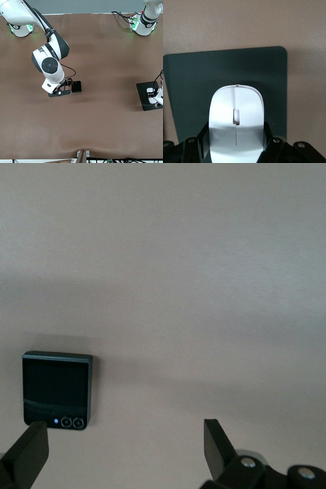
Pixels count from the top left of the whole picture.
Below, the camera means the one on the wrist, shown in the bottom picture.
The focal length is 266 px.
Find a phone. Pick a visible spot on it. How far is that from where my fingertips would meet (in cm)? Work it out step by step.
Where the fingertips would meet: pixel (126, 425), depth ≈ 16.4 cm
Phone: pixel (56, 391), depth ≈ 27.7 cm
Forward = object depth - fingertip depth = 27.7 - 16.4 = 11.3 cm
Right of the fingertips ≈ -8.0 cm
Down from the fingertips ≈ 0.6 cm
Distance = √(forward² + right² + down²) = √(11.3² + (-8.0)² + 0.6²) = 13.9 cm
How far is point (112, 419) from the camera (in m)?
0.30
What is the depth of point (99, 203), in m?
0.26
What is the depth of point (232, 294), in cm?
27.3
